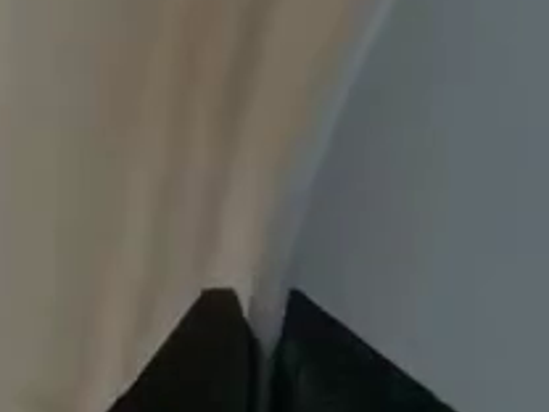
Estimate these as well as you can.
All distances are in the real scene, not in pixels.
Pixel (1, 22) lies at a distance from pixel (27, 138) of about 0.029m.
Pixel (141, 344) lies at a distance from pixel (186, 35) of about 0.081m.
Pixel (164, 202) lies at a distance from pixel (212, 33) of about 0.043m.
The scene depth at pixel (43, 88) is 0.203m.
The camera is separated from pixel (27, 138) by 0.206m.
The depth of pixel (141, 344) is 0.222m.
The range from the camera to pixel (1, 22) is 0.198m.
